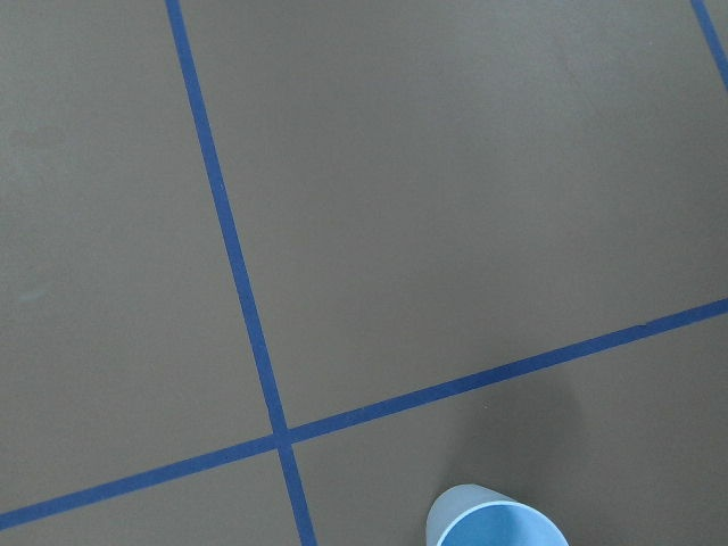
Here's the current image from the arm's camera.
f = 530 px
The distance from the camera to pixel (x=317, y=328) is thirty-eight centimetres.
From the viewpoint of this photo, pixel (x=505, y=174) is thirty-nine centimetres away.
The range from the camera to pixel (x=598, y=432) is thirty-seven centimetres.
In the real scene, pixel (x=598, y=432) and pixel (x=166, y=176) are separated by thirty-six centimetres, point to point.
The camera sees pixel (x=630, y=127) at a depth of forty centimetres.
